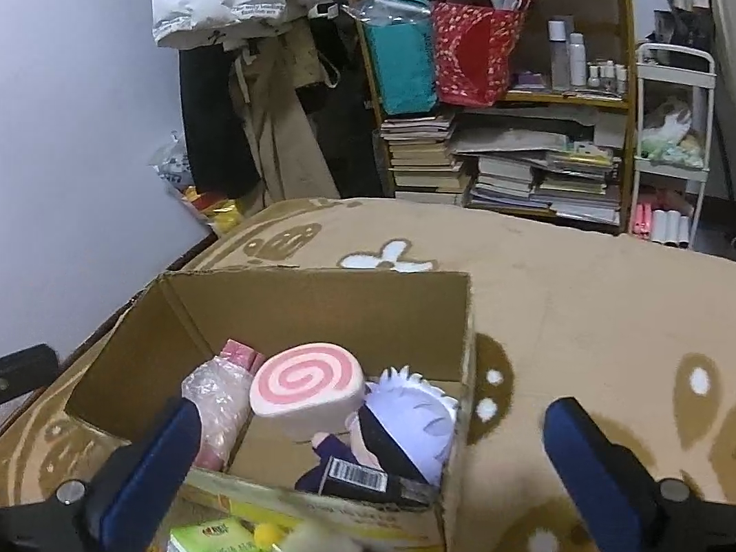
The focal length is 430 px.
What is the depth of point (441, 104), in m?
1.065
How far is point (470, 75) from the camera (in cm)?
88.4
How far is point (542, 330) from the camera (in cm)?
34.7
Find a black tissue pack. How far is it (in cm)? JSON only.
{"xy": [365, 475], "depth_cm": 21.1}
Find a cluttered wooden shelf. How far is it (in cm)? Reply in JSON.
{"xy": [499, 65], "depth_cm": 85.6}
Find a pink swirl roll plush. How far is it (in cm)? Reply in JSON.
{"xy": [305, 391], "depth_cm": 27.2}
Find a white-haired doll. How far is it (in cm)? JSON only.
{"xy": [409, 427], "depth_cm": 23.6}
